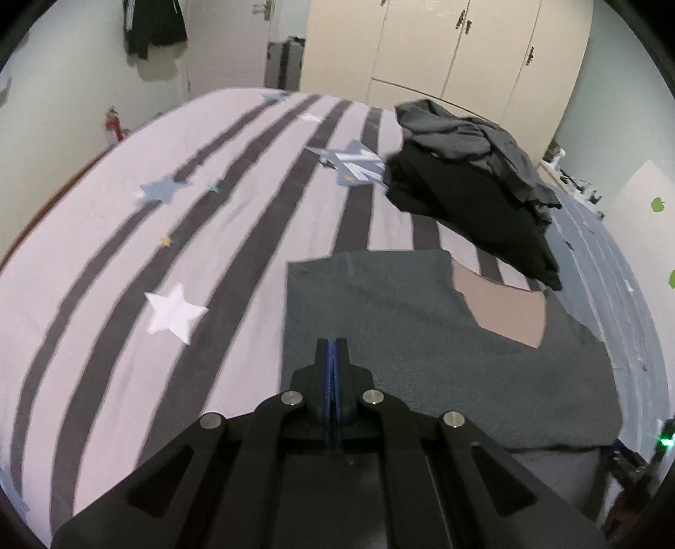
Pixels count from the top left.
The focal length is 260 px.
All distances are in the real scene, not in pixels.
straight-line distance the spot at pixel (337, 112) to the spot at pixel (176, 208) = 20.6 inches
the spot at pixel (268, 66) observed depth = 44.5 inches
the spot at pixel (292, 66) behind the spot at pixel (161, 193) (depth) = 31.1 inches
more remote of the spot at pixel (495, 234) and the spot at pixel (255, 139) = the spot at pixel (255, 139)
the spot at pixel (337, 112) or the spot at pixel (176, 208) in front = the spot at pixel (176, 208)
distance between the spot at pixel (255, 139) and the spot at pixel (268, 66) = 47.4 inches
